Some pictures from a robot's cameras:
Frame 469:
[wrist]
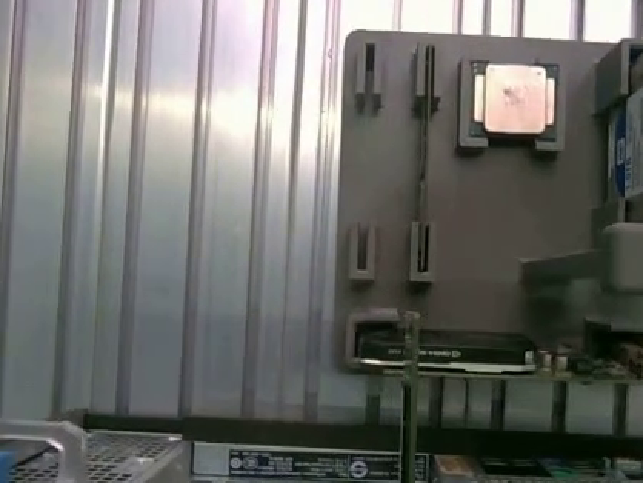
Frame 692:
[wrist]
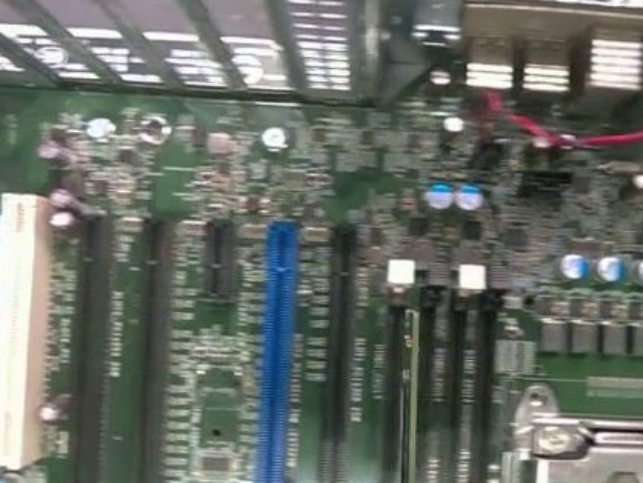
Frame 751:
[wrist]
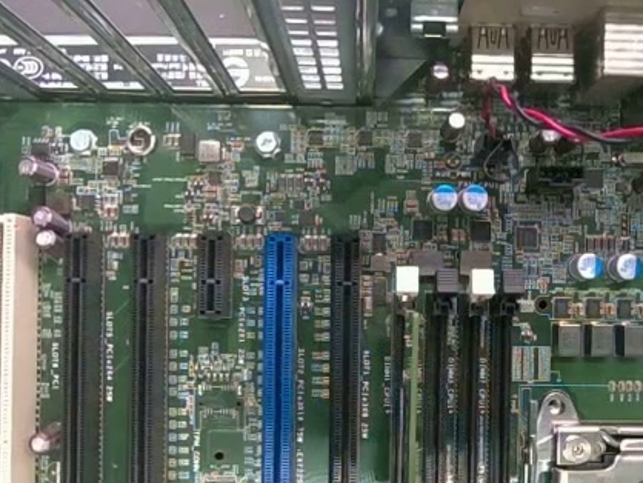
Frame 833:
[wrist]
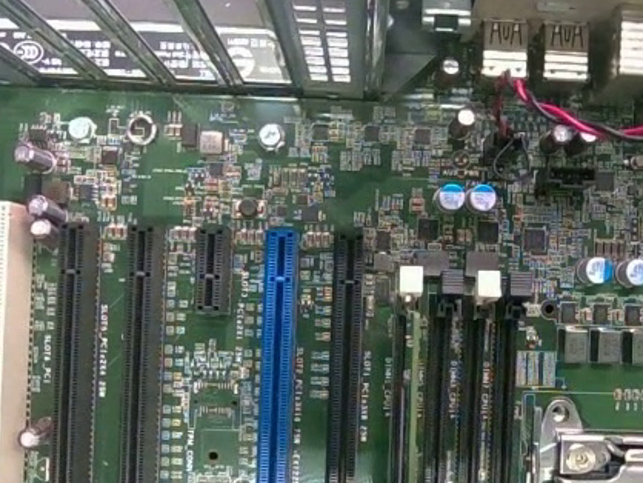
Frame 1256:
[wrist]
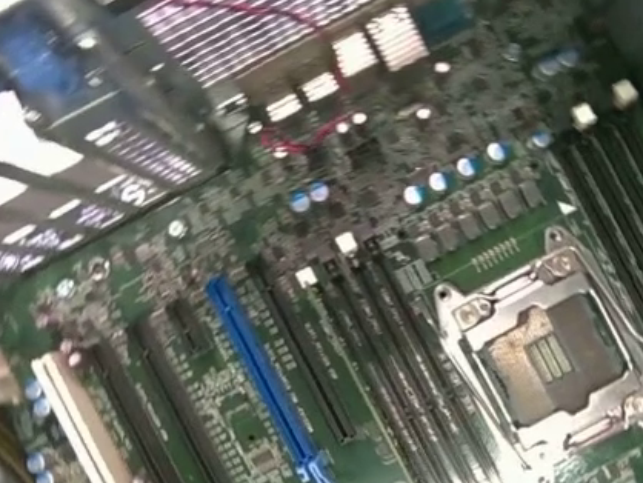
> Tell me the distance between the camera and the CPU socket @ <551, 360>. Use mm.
257 millimeters.
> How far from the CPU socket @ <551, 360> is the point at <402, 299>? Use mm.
72 millimeters.
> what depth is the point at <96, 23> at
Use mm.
177 millimeters.
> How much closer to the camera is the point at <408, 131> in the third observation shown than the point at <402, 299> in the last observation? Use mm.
67 millimeters.
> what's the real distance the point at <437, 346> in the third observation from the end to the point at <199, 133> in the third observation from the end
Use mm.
102 millimeters.
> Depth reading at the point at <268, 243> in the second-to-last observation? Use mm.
184 millimeters.
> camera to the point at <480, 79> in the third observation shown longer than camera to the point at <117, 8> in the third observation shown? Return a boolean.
True
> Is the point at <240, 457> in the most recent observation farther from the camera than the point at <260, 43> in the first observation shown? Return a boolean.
False
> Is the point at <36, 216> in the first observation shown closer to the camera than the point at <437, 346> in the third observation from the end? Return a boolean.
False
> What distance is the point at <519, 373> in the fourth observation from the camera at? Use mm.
181 millimeters.
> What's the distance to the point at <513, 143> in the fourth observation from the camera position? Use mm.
175 millimeters.
